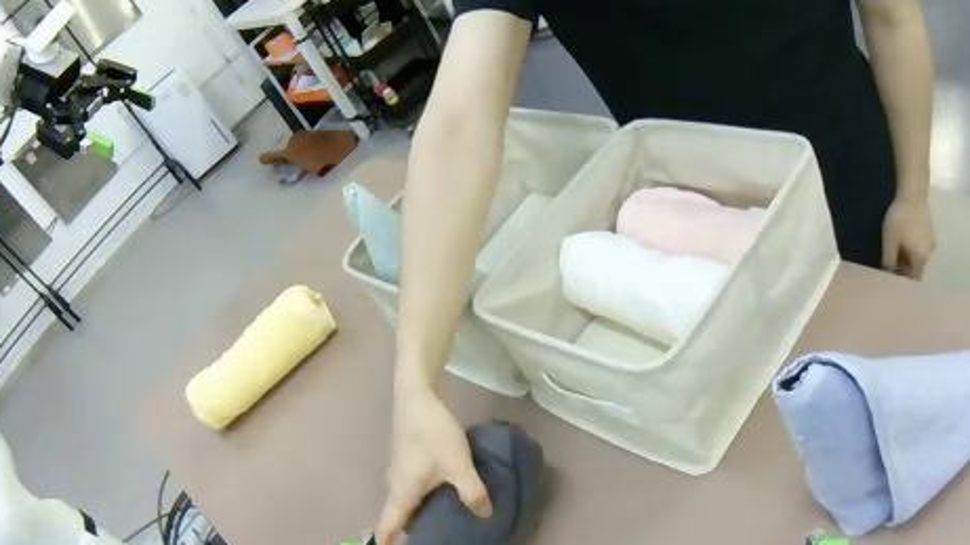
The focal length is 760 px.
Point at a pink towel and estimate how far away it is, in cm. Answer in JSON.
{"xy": [676, 221], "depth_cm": 74.0}
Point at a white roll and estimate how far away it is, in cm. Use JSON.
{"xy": [653, 291], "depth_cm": 66.3}
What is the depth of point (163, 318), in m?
3.045
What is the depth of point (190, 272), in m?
3.212
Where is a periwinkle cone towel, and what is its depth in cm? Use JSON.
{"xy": [886, 428], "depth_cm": 47.1}
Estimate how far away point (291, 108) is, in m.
3.467
